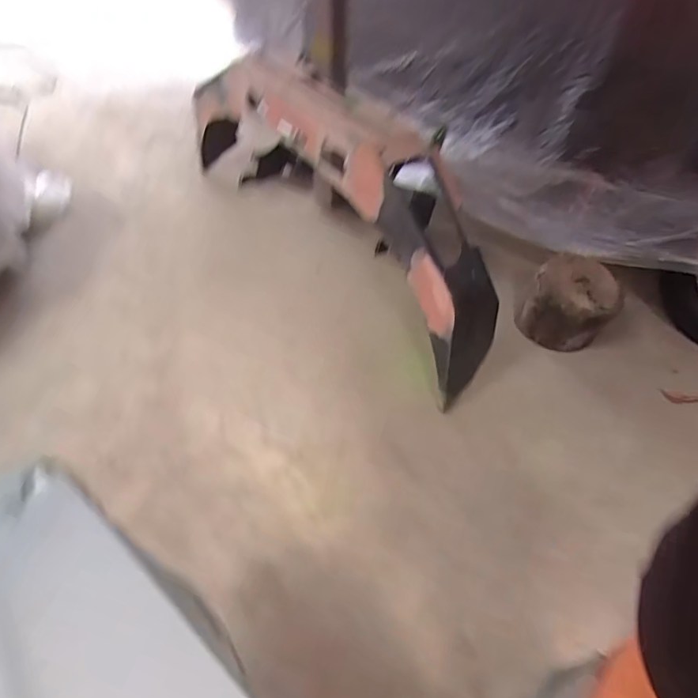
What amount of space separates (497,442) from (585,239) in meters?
0.881

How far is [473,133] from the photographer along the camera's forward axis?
2.109m

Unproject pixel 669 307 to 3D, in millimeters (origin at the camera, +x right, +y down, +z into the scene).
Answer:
(1082, -141, 1734)

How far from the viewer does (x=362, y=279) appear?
1.835 m

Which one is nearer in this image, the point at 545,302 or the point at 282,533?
the point at 282,533

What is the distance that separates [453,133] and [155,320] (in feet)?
4.606

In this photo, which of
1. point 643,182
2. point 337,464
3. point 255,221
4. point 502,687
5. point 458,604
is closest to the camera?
point 502,687

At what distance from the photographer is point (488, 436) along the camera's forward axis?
1542 mm

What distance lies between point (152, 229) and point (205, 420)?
816 mm

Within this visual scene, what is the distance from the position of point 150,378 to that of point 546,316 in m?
1.311

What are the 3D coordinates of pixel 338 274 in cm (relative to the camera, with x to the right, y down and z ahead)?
(-3.7, -26.5, 183.2)

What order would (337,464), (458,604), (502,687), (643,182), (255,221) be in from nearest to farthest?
(502,687) < (458,604) < (337,464) < (643,182) < (255,221)

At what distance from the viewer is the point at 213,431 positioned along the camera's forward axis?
1.461 meters

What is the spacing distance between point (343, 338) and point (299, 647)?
90.8 cm

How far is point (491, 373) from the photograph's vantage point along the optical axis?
1.627 meters

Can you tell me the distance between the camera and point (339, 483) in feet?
4.666

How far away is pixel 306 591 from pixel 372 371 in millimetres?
697

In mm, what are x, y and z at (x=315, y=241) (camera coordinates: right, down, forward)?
(-123, -400, 1906)

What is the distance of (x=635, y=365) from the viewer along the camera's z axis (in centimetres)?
167.1

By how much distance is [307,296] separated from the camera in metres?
1.769

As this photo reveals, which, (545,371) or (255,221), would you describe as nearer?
(545,371)

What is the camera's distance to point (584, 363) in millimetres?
1685

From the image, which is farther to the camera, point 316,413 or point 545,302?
point 545,302
